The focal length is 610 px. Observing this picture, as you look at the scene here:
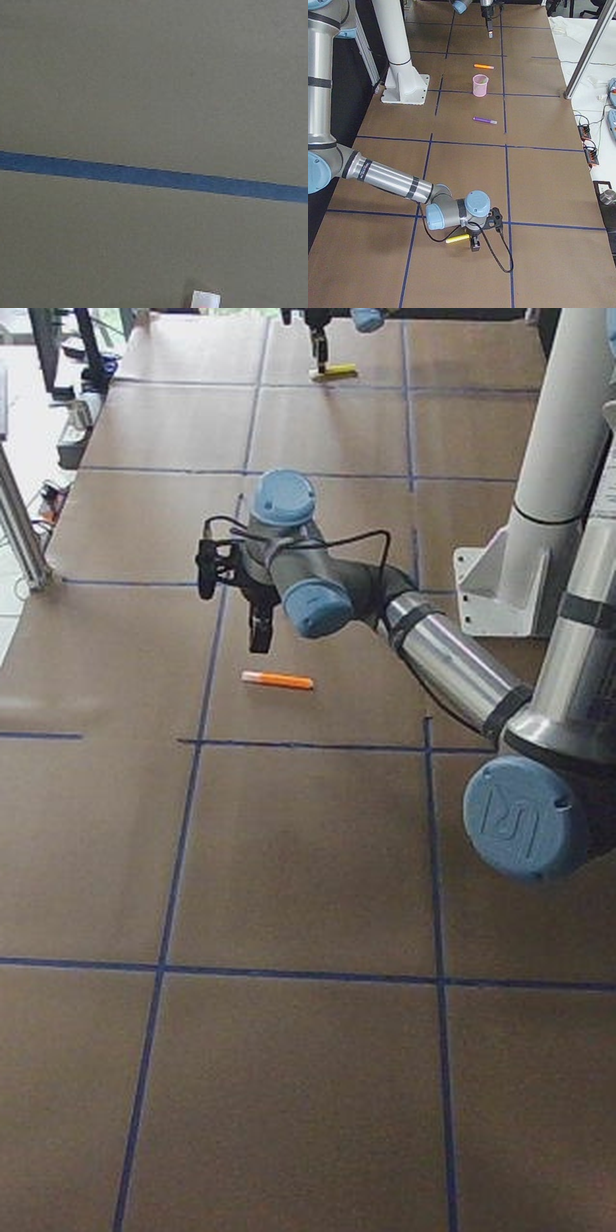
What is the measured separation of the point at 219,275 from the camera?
0.350 meters

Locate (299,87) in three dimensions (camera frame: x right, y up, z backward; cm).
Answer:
(9.2, 4.2, -38.1)

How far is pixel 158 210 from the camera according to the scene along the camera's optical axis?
347 millimetres

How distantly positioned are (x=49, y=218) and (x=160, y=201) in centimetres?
6.3

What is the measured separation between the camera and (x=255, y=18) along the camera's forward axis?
1.250 feet

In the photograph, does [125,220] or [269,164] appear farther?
[269,164]

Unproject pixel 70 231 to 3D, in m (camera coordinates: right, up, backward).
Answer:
(-0.045, -0.042, -0.333)

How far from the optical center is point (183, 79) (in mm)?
363

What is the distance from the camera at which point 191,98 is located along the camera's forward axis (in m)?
0.362

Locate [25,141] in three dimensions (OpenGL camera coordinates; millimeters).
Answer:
(-70, 6, -334)

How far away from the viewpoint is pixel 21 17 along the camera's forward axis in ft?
1.130

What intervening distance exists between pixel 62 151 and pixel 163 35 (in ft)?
0.306

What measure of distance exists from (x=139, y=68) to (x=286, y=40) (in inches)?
3.90

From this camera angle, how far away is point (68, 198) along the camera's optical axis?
335 mm

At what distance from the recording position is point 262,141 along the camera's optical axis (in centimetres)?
36.9

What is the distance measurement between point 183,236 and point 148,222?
0.073 feet

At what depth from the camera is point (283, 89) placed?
0.378m

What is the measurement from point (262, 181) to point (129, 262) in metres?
0.094

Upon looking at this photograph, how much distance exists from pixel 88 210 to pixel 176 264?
58 millimetres
